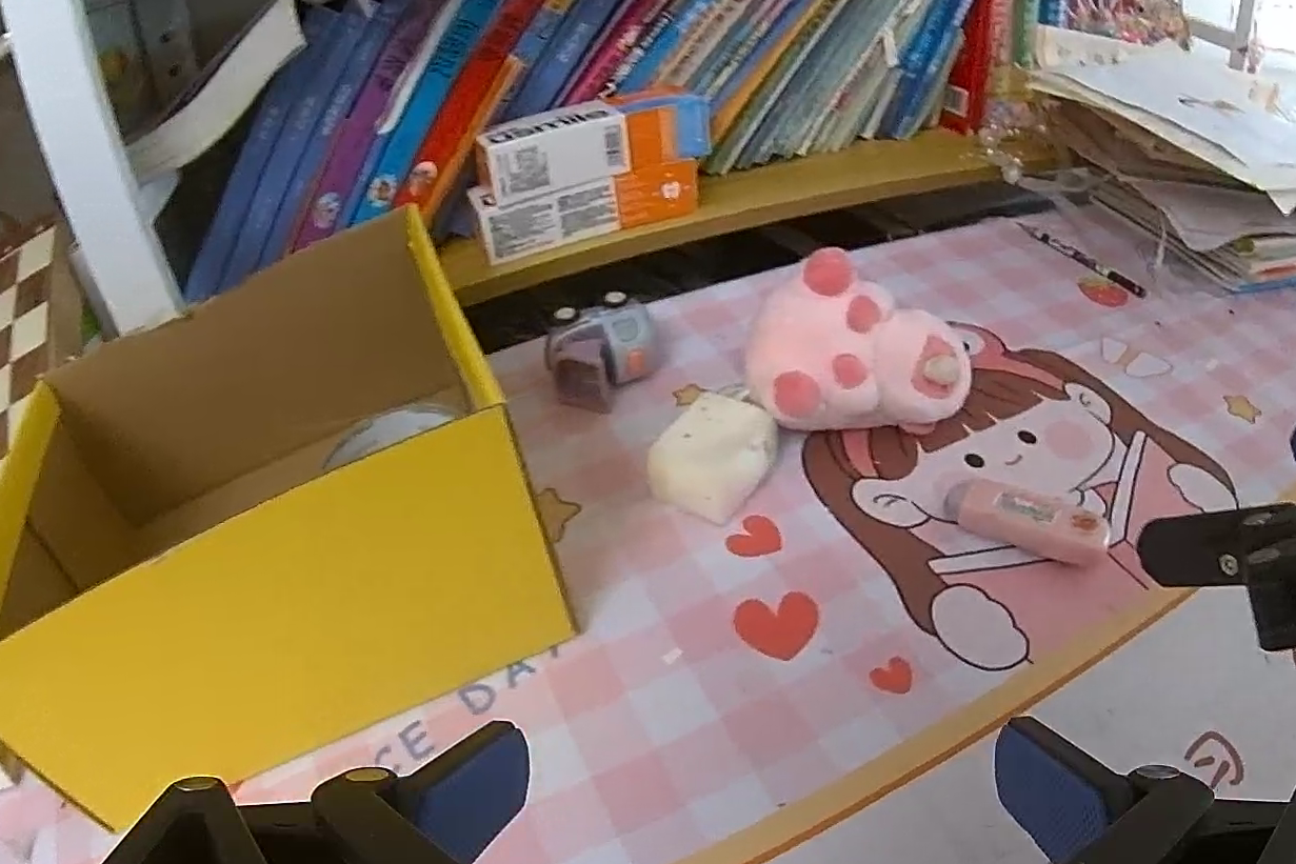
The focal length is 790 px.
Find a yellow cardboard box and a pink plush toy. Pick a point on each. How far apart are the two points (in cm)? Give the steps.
Yellow cardboard box: pixel (180, 599), depth ≈ 19.9 cm
Pink plush toy: pixel (835, 356), depth ≈ 34.9 cm
Difference across the image ≈ 24.0 cm
Depth difference = 34.9 − 19.9 = 15.0 cm
Straight-line distance = √(difference across the image² + depth difference²) = √(24.0² + 15.0²) = 28.3 cm
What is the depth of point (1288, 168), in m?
0.41
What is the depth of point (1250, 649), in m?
0.30
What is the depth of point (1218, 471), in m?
0.37
